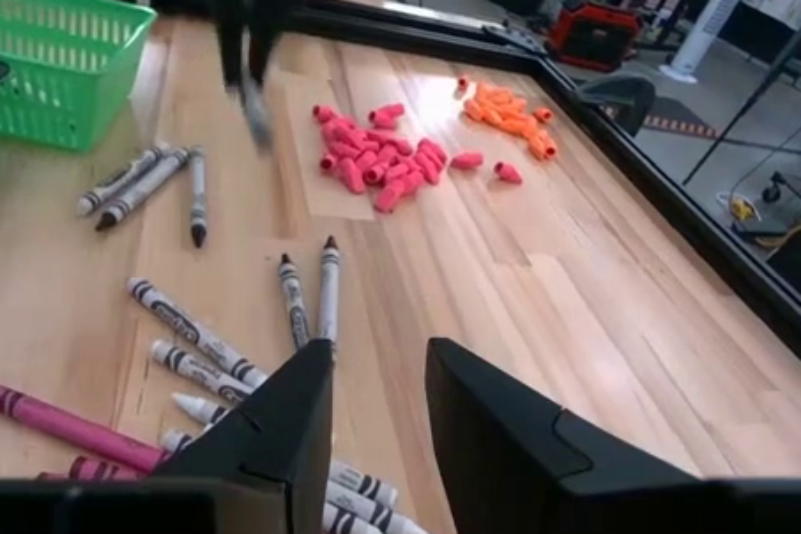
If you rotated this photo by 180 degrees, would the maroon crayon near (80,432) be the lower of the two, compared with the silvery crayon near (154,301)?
no

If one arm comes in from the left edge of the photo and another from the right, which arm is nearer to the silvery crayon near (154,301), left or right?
left

